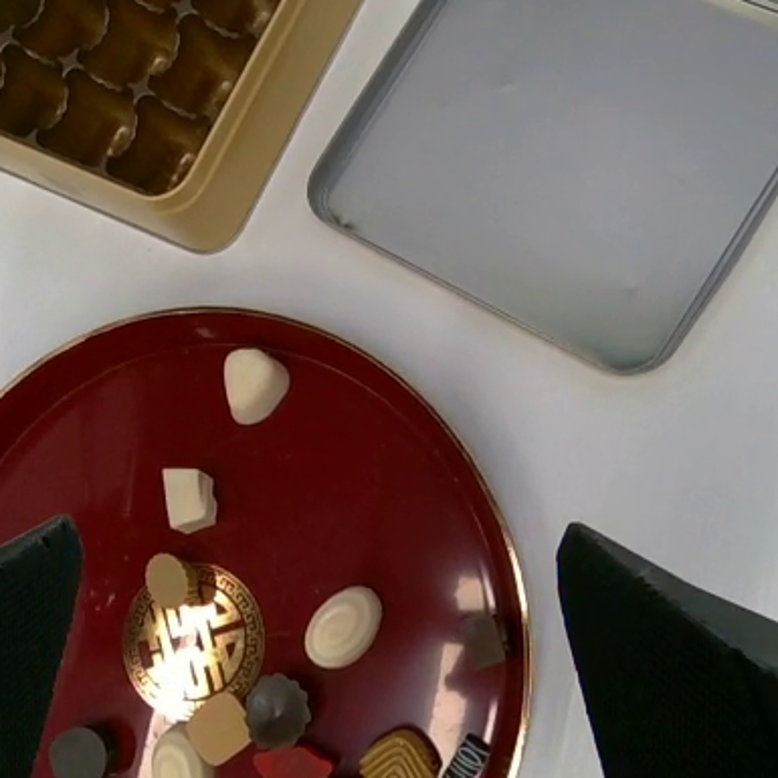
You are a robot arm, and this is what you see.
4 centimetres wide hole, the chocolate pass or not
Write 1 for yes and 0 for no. 1
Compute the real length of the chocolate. Probably 3.9 centimetres.
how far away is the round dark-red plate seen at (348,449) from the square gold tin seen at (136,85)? approx 19.1 centimetres
